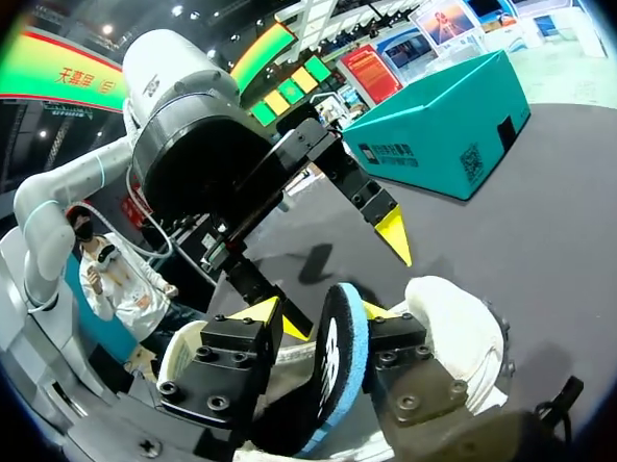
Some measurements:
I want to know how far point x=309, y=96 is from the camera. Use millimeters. 6129 mm
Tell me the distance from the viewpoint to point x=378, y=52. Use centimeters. 537.3 cm
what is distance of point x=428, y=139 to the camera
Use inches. 9.2 in
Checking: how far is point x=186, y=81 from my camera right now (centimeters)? 12.0 cm
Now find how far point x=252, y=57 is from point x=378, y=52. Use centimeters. 420.4 cm
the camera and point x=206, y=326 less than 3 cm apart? No
